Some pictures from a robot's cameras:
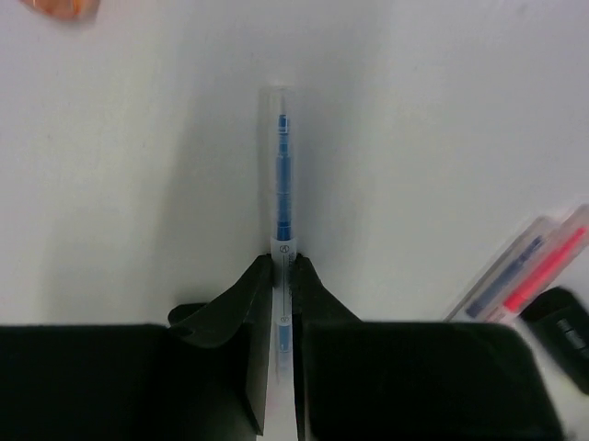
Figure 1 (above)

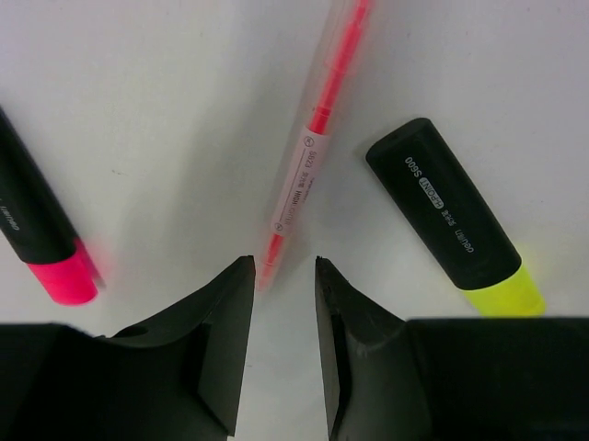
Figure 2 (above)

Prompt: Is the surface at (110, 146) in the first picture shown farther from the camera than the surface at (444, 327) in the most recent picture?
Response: yes

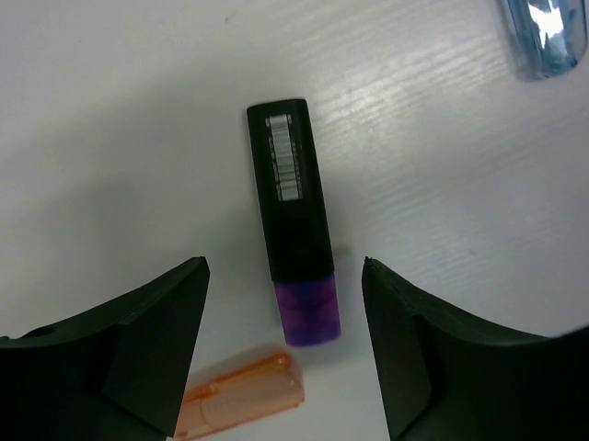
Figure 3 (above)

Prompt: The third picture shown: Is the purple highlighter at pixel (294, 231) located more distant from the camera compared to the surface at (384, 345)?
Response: yes

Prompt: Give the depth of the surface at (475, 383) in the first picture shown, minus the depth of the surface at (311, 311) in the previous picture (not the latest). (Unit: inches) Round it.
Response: -6 inches

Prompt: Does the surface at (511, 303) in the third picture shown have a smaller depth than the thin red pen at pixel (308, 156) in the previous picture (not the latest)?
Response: no

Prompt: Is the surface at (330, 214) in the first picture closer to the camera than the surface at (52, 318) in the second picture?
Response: yes

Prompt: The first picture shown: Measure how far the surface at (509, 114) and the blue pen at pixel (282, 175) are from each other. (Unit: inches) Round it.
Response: 3 inches

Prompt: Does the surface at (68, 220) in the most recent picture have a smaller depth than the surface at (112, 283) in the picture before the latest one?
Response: yes

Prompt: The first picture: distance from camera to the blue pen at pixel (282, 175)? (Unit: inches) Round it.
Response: 5 inches

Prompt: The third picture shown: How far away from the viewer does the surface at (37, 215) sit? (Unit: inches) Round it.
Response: 6 inches

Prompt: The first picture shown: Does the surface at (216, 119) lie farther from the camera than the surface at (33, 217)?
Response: no

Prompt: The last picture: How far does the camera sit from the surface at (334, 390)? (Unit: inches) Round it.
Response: 7 inches

